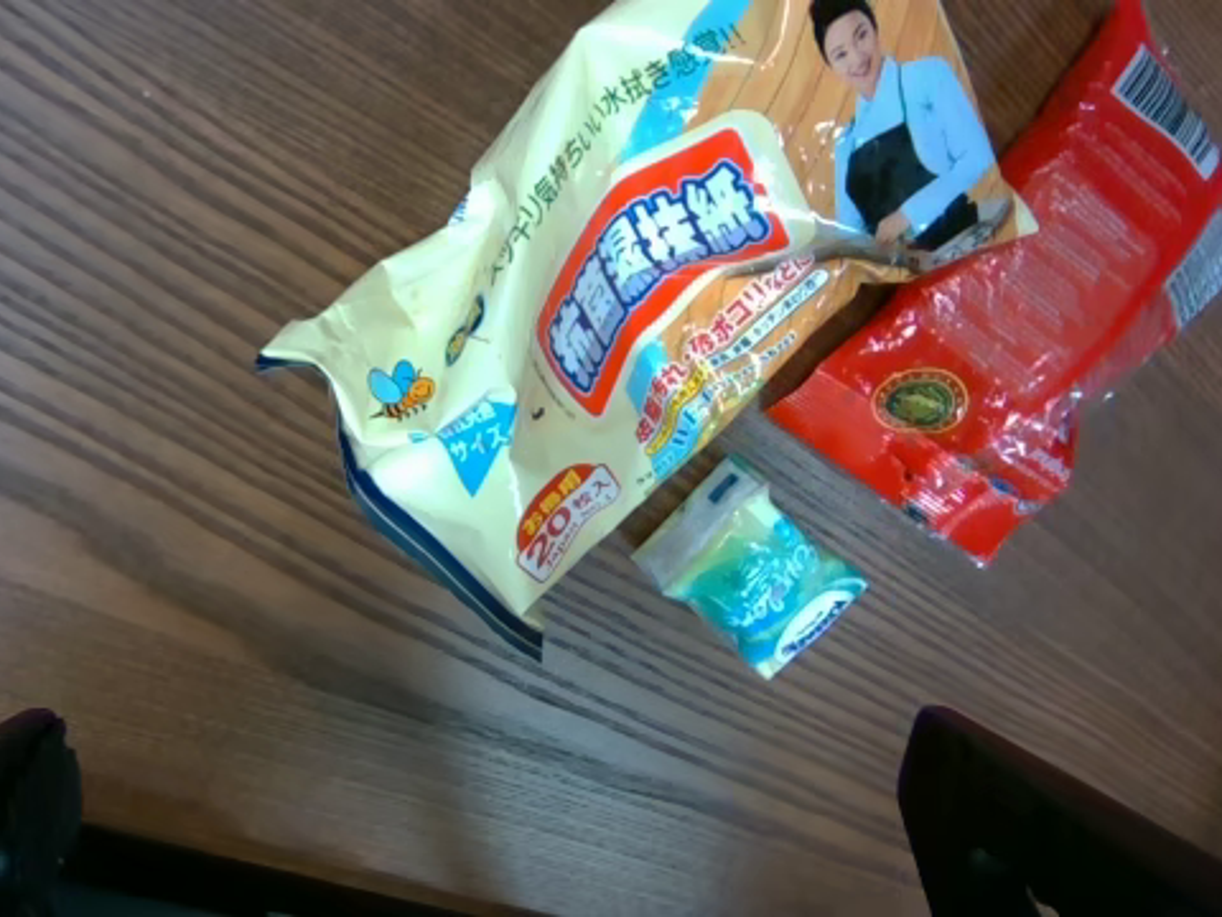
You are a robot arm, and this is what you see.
<question>Suppose the wrist-camera picture is spun 180 degrees. Of the red snack packet at x=938, y=403 or the small teal packet at x=729, y=559, which ends up closer to the image's top? Answer in JSON.</question>
<answer>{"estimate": "the small teal packet"}</answer>
<question>Knock the small teal packet at x=729, y=559 into the red snack packet at x=938, y=403: which way does the red snack packet at x=938, y=403 go on camera, right or left? Answer in JSON.</question>
<answer>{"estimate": "right"}</answer>
<question>In the picture, is moving to the red snack packet at x=938, y=403 from the centre a move away from or towards the right edge? Answer in JSON.</question>
<answer>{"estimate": "towards"}</answer>
<question>After mirroring the image top-to-bottom, which would appear higher, the red snack packet at x=938, y=403 or the small teal packet at x=729, y=559? Answer in JSON.</question>
<answer>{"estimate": "the small teal packet"}</answer>
